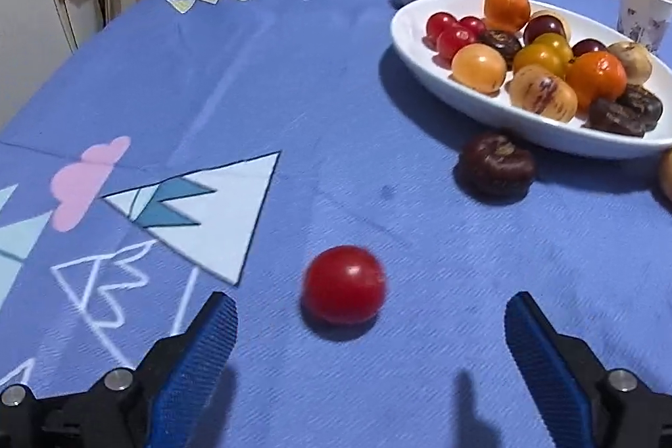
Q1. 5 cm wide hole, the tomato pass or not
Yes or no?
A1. Yes

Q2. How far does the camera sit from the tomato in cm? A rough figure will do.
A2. About 14 cm

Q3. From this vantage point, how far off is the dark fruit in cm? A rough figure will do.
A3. About 20 cm

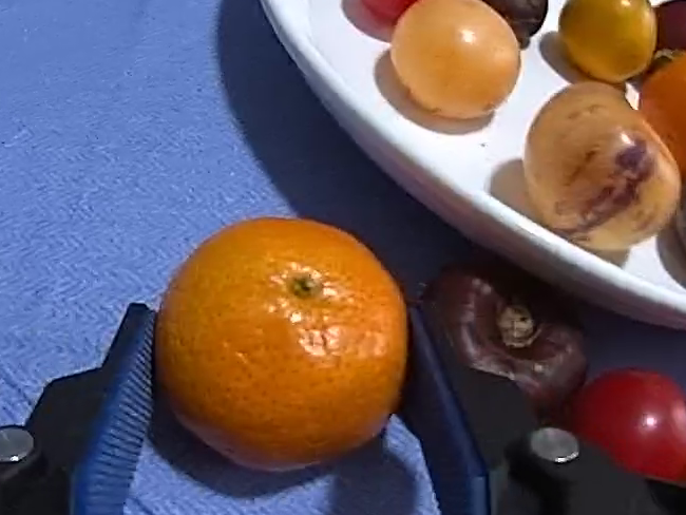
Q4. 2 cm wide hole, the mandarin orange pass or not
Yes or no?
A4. No

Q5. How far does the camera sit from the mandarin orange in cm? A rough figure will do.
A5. About 10 cm

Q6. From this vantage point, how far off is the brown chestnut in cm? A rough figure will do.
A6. About 13 cm

